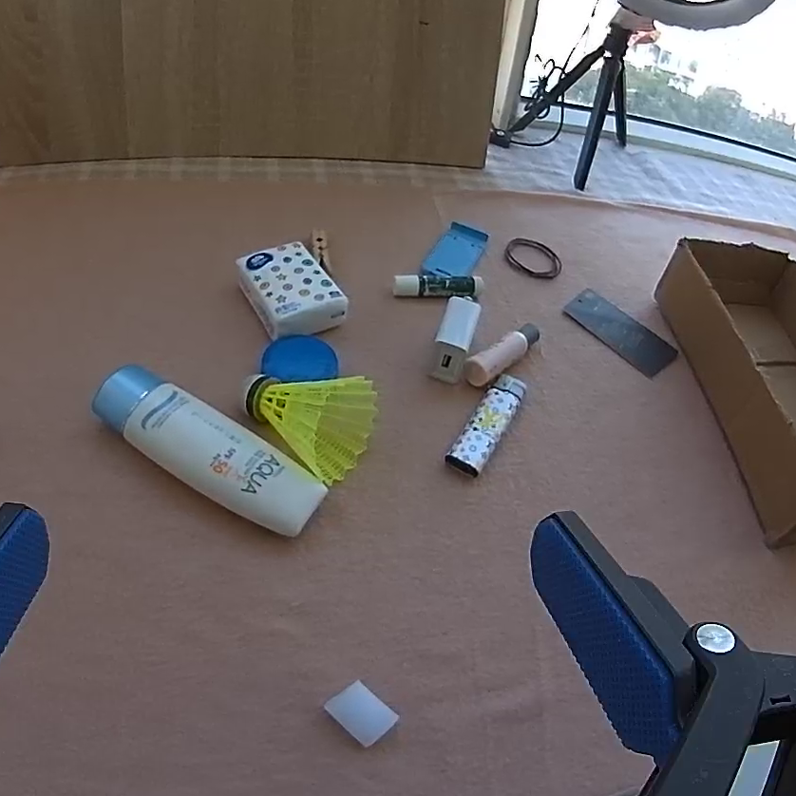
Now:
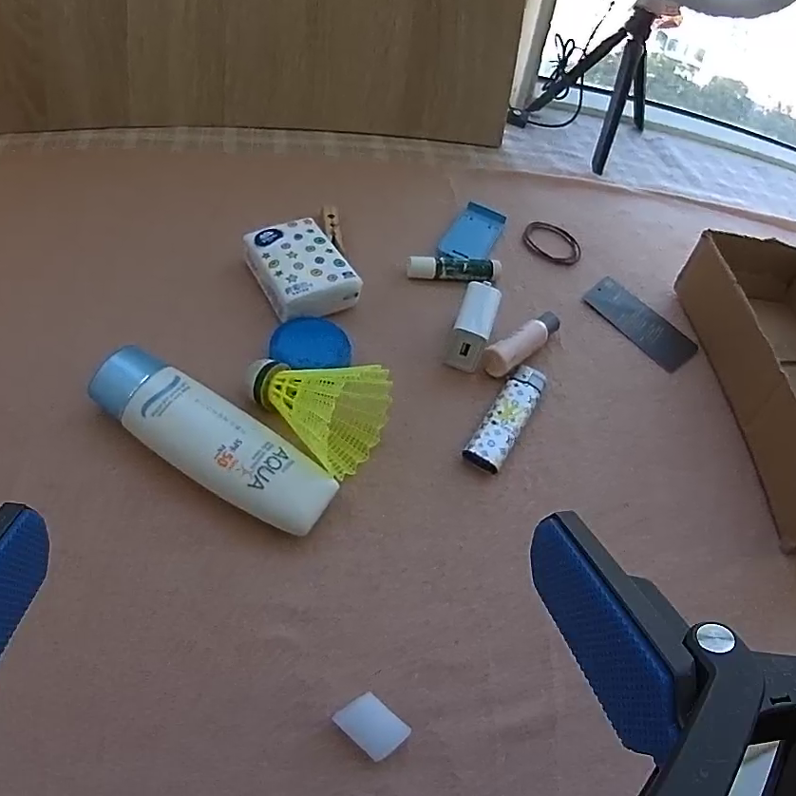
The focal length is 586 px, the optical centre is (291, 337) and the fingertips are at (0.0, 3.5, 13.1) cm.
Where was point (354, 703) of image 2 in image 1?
[344, 691]
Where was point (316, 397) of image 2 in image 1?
[304, 408]
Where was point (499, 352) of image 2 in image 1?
[479, 363]
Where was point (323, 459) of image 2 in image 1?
[312, 465]
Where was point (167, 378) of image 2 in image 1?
[166, 393]
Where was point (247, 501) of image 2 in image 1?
[241, 504]
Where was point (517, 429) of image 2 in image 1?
[497, 435]
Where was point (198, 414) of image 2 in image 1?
[194, 426]
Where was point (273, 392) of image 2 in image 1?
[264, 404]
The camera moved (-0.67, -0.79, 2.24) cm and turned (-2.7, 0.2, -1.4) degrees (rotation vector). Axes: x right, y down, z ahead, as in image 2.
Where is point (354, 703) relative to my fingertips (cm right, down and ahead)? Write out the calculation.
In image 1: (344, 691)
Lens distortion: too large to triangulate
Depth by eye ≈ 22.6 cm
Right of the camera ≈ 2.8 cm
Down from the camera ≈ 16.5 cm
From the fingertips = (right, down, depth) - fingertips = (2.8, 16.5, 22.6) - (0.0, 3.5, 13.1) = (2.8, 13.0, 9.5) cm
Would the fingertips close on that exact spot? no
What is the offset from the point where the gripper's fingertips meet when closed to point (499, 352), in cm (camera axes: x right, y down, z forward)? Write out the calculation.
In image 1: (479, 363)
Lens distortion: small
Corrected for the turn = (479, 363) rotated by (2.7, -0.2, 1.4) degrees = (476, 340)
Disparity in x = 476 - 499 = -23 px
Pixels from centre = 476 - 291 = 185 px
Depth = (focal length * move right - pixels from centre * move ahead) / disparity = (586 * (-0.67) - 185 * 2.24) / (-23) = (-392.62 - 414.4) / (-23) = -807.02 / (-23) = 35.1 cm
Right of the camera ≈ 13.0 cm
Down from the camera ≈ 0.9 cm
From the fingertips = (right, down, depth) - fingertips = (13.0, 0.9, 35.1) - (0.0, 3.5, 13.1) = (13.0, -2.6, 22.0) cm
Would the fingertips close on that exact spot? no
